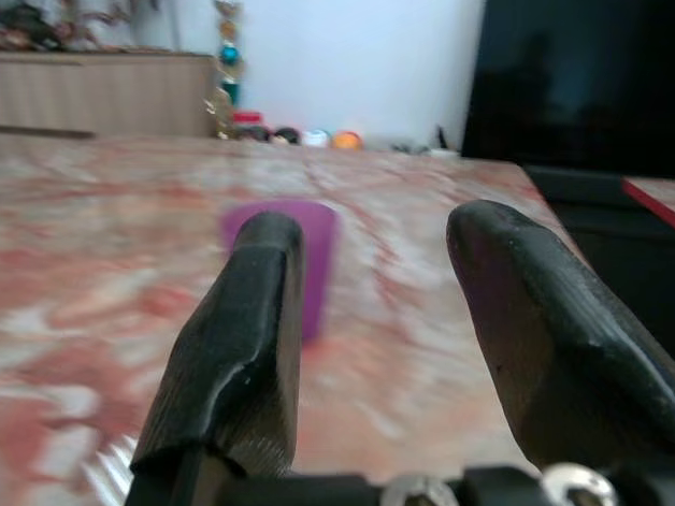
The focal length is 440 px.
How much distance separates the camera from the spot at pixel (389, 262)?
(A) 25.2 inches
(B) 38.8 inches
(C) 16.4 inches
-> (C)
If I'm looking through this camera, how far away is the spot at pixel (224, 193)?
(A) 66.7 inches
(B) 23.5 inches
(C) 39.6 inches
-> (B)
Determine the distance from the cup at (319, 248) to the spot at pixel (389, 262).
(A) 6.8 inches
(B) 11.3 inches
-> (A)
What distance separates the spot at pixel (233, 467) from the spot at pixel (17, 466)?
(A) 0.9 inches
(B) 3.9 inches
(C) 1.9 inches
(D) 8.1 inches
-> (D)
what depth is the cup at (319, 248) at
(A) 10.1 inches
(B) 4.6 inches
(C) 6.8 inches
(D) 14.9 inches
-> (A)
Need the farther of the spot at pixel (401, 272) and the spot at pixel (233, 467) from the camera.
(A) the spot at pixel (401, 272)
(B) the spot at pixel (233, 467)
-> (A)
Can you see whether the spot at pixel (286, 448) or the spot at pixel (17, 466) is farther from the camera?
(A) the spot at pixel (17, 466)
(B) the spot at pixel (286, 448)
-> (A)
